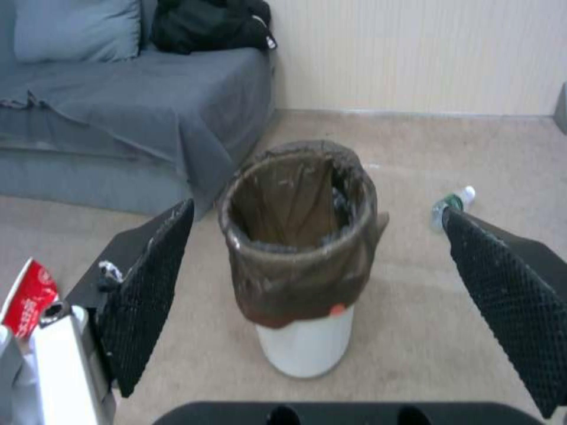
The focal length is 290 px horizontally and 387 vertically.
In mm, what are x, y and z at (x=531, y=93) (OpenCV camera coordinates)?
(975, -367, 1143)

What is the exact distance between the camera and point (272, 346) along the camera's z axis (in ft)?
1.716

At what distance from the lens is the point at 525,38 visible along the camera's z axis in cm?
107.8

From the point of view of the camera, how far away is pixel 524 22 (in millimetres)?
1058

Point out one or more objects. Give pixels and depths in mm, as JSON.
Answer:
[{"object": "trash bin", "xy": [301, 260], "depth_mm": 390}, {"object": "crushed red-and-white cup", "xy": [29, 298], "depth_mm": 687}]

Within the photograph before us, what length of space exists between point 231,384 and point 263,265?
24.8cm

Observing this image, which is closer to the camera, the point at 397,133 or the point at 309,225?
the point at 309,225

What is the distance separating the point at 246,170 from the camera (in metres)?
0.545

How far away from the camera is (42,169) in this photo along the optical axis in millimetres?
1003

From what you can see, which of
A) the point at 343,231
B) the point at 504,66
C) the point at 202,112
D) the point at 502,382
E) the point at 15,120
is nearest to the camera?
the point at 343,231

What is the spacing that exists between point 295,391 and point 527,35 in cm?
126.9

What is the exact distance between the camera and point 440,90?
4.028 ft

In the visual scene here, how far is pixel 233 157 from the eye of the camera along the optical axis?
99.8cm

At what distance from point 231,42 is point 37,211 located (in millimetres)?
841

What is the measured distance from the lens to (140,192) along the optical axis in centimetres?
91.2

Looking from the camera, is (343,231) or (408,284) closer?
(343,231)

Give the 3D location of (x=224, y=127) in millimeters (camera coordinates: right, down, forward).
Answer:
(-180, -205, 890)

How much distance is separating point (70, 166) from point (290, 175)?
0.817 metres
